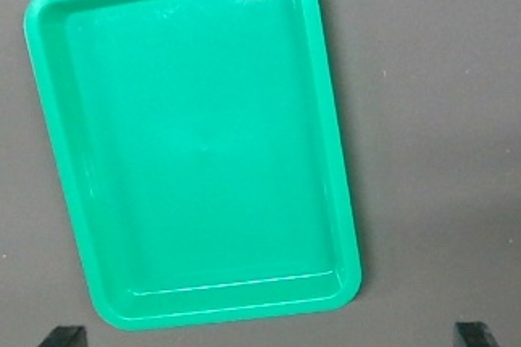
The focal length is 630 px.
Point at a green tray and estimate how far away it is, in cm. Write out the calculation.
Pixel: (184, 86)
Edge pixels: (59, 168), (336, 122)
Apparent span = √((336 − 59)² + (168 − 122)²) = 281 px
True span ≈ 26.2 cm
Depth = focal length × true span ÷ apparent span = 630 × 26.2 ÷ 281 = 58.7 cm
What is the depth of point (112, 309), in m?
0.61
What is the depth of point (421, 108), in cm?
56.3
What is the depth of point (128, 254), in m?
0.62
